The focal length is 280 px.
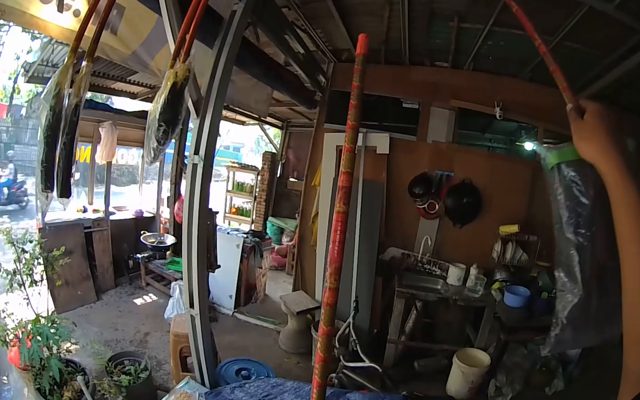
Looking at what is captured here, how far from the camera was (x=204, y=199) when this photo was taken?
1201mm

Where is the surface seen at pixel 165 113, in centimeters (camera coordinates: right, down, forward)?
(-30.8, -16.5, 46.5)

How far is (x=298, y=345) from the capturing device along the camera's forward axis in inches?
85.77

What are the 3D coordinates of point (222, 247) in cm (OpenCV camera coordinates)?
(-113.6, 54.0, 305.5)

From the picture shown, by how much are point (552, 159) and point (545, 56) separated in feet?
0.673

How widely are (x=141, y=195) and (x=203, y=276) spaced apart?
3211 millimetres

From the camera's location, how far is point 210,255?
1.285 meters

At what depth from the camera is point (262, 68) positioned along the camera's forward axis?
1710 millimetres

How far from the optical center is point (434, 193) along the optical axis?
231.8cm

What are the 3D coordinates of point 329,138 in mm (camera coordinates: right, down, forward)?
(86, -586, 2621)

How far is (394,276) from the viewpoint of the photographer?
7.796 feet

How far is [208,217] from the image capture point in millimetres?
1258

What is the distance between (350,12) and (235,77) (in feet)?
3.194

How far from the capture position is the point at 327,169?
258.6 cm

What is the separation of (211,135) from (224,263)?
221.8cm

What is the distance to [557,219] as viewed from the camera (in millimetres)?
255

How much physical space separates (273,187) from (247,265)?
2.852 metres

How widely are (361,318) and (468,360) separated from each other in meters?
1.004
